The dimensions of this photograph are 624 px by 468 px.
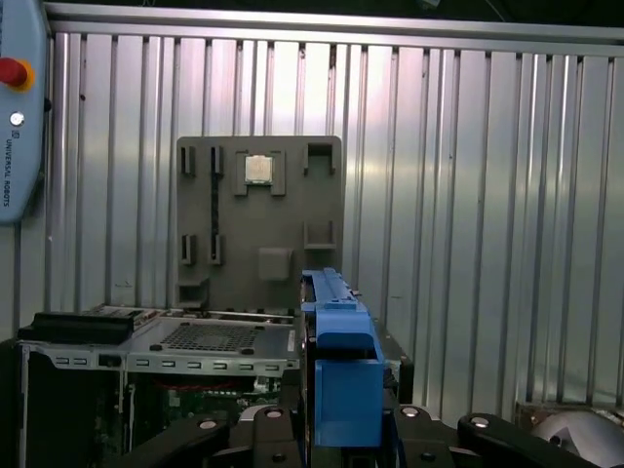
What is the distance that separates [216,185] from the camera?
0.485 m

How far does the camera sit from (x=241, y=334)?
0.394m

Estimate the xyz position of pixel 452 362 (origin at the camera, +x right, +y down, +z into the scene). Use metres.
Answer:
(0.188, 0.163, 0.507)

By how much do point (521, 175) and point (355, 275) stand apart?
0.252 metres

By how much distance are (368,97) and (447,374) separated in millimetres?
377

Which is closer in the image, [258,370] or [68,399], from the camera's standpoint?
[258,370]

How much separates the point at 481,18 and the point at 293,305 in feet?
4.322

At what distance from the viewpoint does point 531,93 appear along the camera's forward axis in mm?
497

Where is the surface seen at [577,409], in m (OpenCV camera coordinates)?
(0.350, 0.223, 0.499)

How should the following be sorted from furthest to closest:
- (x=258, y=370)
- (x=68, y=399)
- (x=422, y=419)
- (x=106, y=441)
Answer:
(x=106, y=441)
(x=68, y=399)
(x=258, y=370)
(x=422, y=419)

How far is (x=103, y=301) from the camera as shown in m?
0.500

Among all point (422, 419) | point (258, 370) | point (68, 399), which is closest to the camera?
point (422, 419)

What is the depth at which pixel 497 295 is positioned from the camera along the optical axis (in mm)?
505

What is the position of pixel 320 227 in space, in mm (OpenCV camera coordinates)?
(13, -14, 490)

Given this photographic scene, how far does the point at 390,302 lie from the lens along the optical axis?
0.502 metres

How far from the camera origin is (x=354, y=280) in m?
0.500

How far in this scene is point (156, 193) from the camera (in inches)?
19.58

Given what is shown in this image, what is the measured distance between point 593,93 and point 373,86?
0.940ft

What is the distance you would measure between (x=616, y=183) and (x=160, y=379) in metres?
0.592

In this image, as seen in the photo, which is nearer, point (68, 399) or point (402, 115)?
point (68, 399)

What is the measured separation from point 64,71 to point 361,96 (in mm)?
383

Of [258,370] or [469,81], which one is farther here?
[469,81]

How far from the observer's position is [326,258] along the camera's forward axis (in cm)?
49.4
